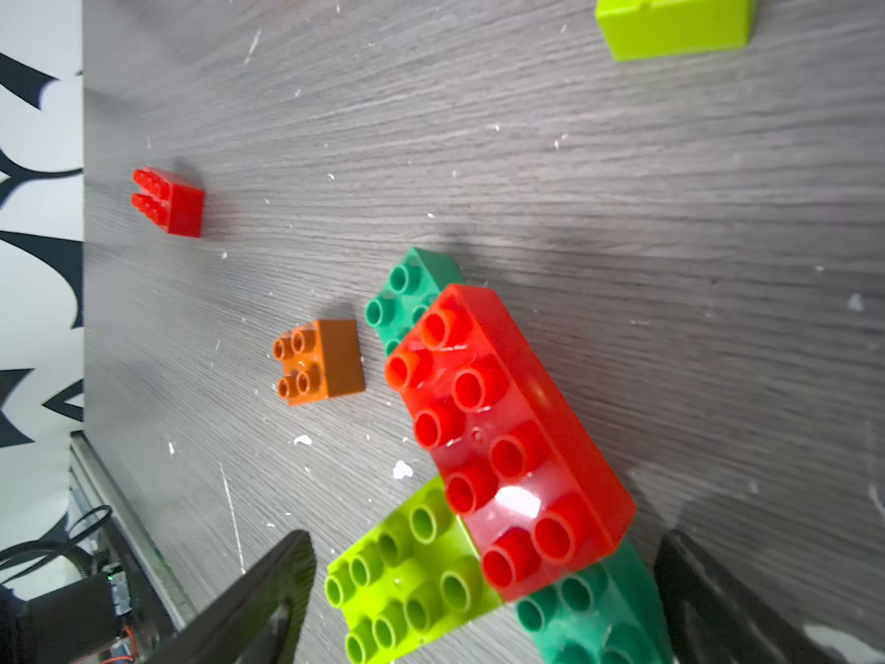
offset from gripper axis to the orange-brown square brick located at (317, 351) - Left 3 inches / up 0 inches.
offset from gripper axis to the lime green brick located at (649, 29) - Right 1 inch / up 4 inches.
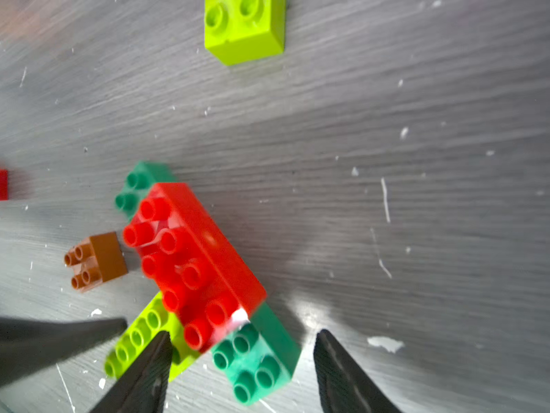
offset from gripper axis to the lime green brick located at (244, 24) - Left 0 inches / up 4 inches.
